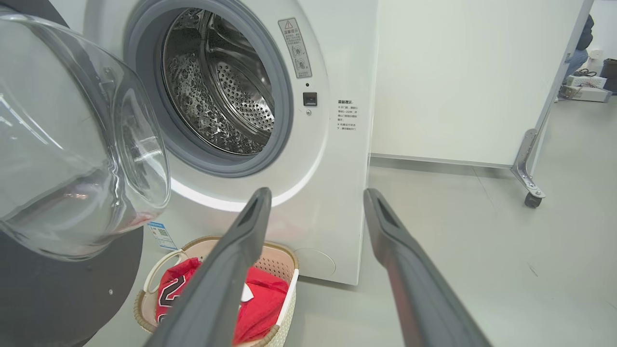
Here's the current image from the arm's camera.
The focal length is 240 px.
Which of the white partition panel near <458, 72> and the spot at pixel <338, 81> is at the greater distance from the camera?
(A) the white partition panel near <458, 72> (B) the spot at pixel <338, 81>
(A) the white partition panel near <458, 72>

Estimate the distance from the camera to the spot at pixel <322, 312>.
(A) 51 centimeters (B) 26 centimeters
(A) 51 centimeters

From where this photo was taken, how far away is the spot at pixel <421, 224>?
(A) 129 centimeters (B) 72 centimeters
(B) 72 centimeters

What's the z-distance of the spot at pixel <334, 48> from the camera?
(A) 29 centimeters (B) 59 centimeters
(A) 29 centimeters

